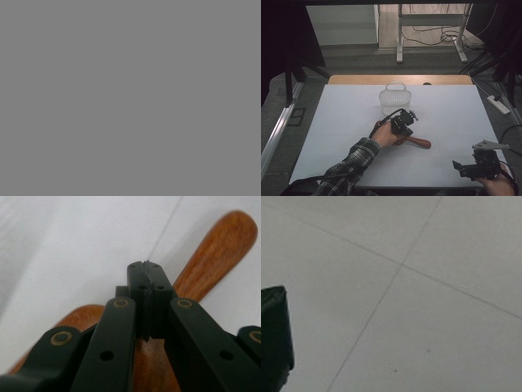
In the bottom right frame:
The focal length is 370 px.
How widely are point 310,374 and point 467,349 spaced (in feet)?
0.262

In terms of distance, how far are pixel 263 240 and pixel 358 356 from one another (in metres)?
0.093

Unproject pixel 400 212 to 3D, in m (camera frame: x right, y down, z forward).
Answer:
(0.006, -0.048, 0.214)

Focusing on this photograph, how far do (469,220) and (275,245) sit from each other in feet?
0.375

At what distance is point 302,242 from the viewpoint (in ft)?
0.718

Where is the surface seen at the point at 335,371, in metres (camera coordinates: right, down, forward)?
(-0.027, 0.038, 0.188)

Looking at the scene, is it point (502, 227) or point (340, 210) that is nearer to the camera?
point (502, 227)

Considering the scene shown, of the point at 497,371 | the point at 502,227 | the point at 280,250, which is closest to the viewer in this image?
the point at 497,371

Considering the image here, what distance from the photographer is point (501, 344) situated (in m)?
0.177

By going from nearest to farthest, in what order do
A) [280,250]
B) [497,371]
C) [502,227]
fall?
[497,371], [502,227], [280,250]

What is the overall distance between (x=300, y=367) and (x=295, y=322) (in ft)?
0.081

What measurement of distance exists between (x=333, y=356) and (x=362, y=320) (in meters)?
0.023

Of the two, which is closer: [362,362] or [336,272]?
[362,362]

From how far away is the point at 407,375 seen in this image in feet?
0.592

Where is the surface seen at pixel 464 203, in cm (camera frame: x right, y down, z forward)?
(4.3, -5.3, 20.8)

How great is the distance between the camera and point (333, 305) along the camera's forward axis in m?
0.201

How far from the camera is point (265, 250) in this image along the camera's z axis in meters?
0.222

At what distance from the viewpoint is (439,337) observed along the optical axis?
18.4cm

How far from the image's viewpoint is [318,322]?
0.653ft

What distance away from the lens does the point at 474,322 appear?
18.3 centimetres

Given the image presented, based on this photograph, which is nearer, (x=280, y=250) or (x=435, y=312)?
(x=435, y=312)

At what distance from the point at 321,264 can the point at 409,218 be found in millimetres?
56

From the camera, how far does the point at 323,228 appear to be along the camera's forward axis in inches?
8.64
